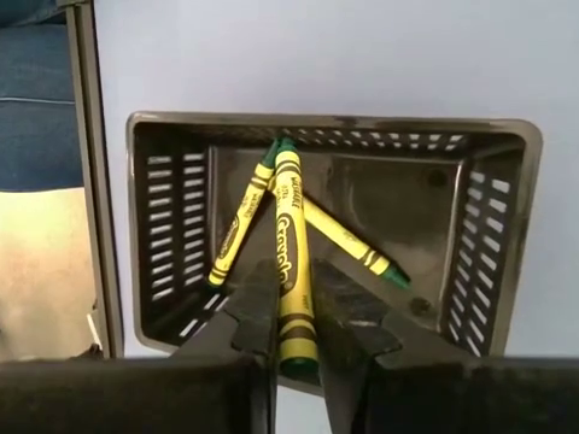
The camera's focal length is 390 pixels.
The actual distance between the surface at (317,350) and the surface at (551,308) is close to 0.140 metres.
From the lens, the surface at (551,308) is about 0.181 metres away.
With the surface at (499,294) set to zero depth, the surface at (393,160) sits at 0.050 metres.
The range from the camera to the surface at (193,276) is 0.221 metres.
Between the surface at (507,175) and the surface at (525,23), the lens is nearest to the surface at (507,175).
The estimated depth of the surface at (317,350) from the camera is 0.092 metres.
The surface at (507,175) and the surface at (525,23) sit about 0.072 metres from each other.
